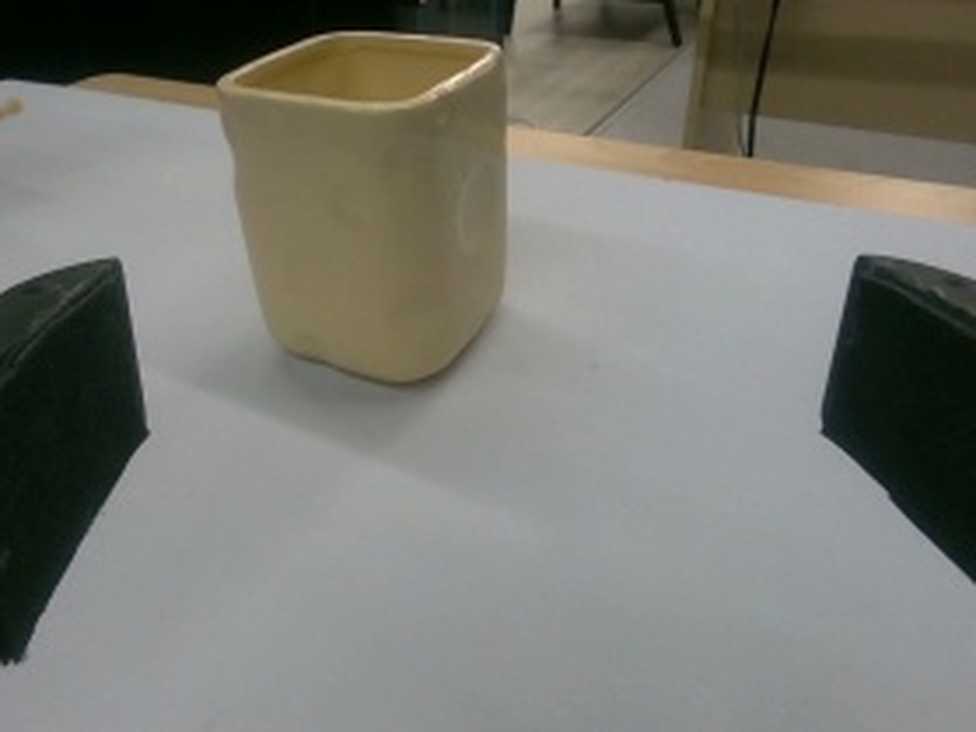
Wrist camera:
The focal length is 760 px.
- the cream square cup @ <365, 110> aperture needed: 10 cm.
